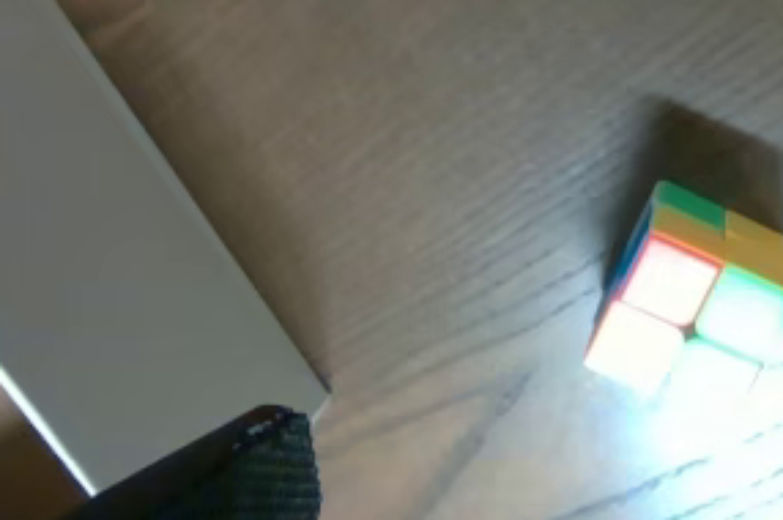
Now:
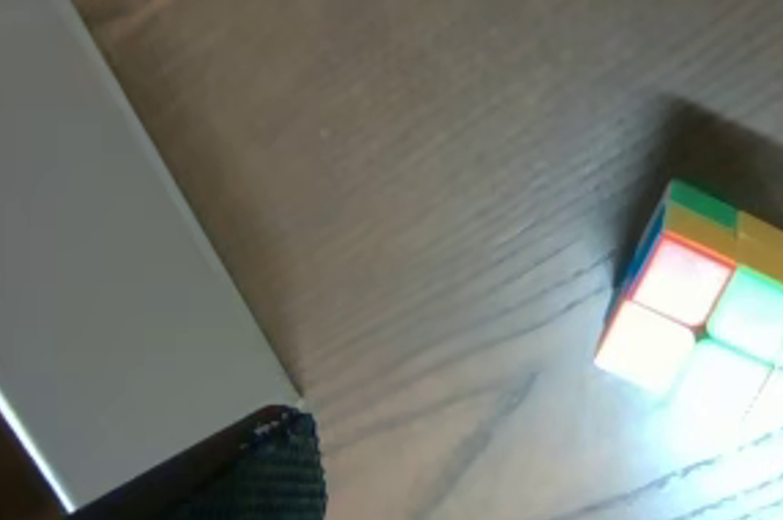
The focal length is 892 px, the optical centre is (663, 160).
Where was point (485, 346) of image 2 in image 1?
[476, 348]
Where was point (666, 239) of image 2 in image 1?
[654, 239]
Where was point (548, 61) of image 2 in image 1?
[535, 63]
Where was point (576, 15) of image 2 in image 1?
[561, 16]
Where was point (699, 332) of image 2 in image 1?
[688, 332]
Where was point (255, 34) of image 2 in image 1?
[241, 40]
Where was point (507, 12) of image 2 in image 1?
[493, 14]
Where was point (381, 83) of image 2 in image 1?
[368, 87]
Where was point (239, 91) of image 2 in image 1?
[226, 97]
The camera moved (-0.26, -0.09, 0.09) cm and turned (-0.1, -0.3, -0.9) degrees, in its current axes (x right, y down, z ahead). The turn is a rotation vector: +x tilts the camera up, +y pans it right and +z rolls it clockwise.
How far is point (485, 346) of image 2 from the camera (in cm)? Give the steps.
Match in image 1: (476, 348)
Lens distortion: small
Corrected for the turn = (476, 348) rotated by (0.1, 0.3, 0.9) degrees = (478, 343)
Disparity in x = 478 − 485 = -7 px, too small to triangulate
Depth ≈ 32.9 cm
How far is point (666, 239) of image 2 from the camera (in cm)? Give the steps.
Match in image 1: (654, 239)
Lens distortion: small
Corrected for the turn = (654, 239) rotated by (0.1, 0.3, 0.9) degrees = (657, 237)
Disparity in x = 657 − 666 = -9 px, too small to triangulate
Depth ≈ 26.1 cm
